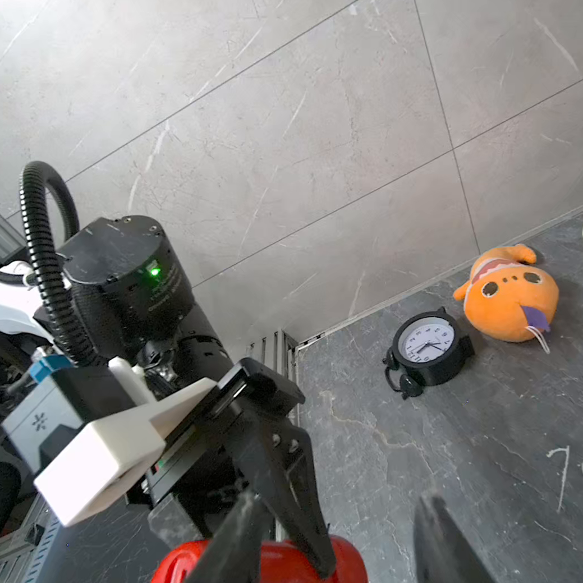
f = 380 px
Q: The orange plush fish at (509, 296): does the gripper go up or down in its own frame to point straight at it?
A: down
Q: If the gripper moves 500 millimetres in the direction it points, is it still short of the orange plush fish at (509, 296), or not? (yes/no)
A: no
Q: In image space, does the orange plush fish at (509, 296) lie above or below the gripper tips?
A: above
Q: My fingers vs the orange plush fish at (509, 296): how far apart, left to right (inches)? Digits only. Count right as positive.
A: 8.3
